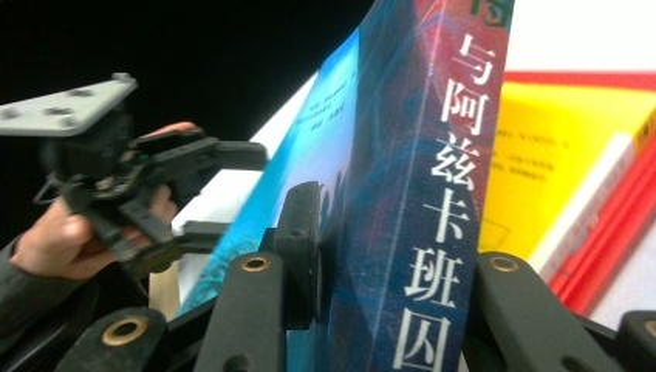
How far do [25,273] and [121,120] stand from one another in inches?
5.94

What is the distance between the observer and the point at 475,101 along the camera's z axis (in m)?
0.07

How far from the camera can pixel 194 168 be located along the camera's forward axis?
0.26 meters

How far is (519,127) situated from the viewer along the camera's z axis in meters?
0.15

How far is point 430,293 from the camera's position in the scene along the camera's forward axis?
62 millimetres

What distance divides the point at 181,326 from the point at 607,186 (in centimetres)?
14.2

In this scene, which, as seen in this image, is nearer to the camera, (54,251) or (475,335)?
(475,335)

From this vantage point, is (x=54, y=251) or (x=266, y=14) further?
(x=266, y=14)

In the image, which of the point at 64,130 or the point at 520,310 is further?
the point at 64,130

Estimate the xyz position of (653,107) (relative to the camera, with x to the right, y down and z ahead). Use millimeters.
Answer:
(118, -29, 121)

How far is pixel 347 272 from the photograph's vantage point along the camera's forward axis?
0.253 feet

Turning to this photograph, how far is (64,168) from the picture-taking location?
0.20 metres

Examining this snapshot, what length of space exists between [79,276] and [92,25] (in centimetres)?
81.5

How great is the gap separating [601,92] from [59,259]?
33.8 cm

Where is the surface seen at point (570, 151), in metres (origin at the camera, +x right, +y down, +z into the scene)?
(0.094, -0.014, 0.129)

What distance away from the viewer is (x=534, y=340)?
0.05 metres

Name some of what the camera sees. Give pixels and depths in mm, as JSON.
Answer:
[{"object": "yellow book", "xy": [559, 148], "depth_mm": 132}]

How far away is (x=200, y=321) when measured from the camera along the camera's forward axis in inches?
2.62
